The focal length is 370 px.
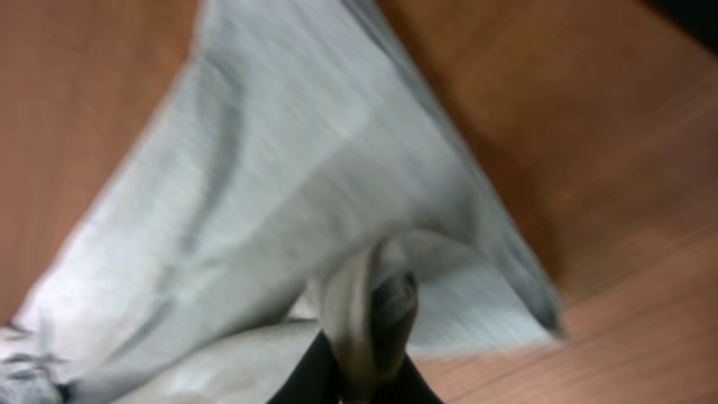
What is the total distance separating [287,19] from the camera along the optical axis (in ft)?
0.479

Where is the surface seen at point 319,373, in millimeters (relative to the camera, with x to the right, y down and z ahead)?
(-6, 30, 63)

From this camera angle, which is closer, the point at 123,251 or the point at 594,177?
the point at 594,177

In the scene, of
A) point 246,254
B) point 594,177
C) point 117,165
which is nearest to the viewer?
point 594,177

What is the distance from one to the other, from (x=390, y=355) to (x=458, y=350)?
0.095 meters

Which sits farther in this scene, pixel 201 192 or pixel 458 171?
pixel 201 192

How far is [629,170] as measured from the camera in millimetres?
108

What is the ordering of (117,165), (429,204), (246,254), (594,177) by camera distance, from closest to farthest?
(594,177)
(429,204)
(246,254)
(117,165)

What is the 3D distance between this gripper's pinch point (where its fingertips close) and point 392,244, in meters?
0.060

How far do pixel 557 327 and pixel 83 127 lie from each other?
0.295 metres

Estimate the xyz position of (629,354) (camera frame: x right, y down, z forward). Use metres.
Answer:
(0.092, 0.051, 0.121)

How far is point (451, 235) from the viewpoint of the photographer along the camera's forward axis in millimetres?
139

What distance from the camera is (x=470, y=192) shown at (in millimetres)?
131

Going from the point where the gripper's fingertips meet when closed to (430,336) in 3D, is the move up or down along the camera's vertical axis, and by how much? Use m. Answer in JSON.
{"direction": "down", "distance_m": 0.023}

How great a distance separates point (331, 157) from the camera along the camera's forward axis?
0.155 m

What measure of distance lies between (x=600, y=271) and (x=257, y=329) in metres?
0.172

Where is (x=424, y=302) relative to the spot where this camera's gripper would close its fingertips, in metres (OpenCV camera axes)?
(0.029, 0.007, 0.056)

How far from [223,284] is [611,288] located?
186 mm

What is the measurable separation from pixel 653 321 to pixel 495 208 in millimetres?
60

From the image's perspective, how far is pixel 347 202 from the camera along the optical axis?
15.7 centimetres

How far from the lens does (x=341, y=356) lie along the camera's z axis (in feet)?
0.235

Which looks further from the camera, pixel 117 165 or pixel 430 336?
pixel 117 165

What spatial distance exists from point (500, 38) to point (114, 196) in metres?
0.249

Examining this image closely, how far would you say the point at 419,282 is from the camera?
14.9 centimetres

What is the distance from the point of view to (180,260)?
22.2 cm

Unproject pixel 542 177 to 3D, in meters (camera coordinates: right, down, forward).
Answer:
(0.062, -0.008, 0.120)

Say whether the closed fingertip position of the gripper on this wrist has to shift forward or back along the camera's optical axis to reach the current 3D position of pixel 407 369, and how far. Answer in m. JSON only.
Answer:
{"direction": "back", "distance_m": 0.031}
